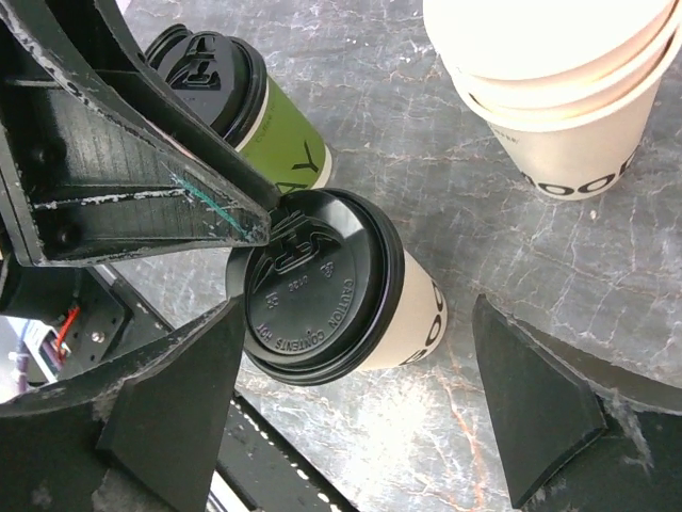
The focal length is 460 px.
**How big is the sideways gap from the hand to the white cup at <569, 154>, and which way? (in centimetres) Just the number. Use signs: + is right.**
9.3

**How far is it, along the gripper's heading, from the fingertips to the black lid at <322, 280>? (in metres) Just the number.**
0.035

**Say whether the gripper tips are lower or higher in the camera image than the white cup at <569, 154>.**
lower

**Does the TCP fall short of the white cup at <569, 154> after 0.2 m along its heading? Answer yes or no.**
no

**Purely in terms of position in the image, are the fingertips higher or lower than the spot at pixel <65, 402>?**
higher

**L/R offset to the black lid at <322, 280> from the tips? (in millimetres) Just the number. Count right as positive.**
-15

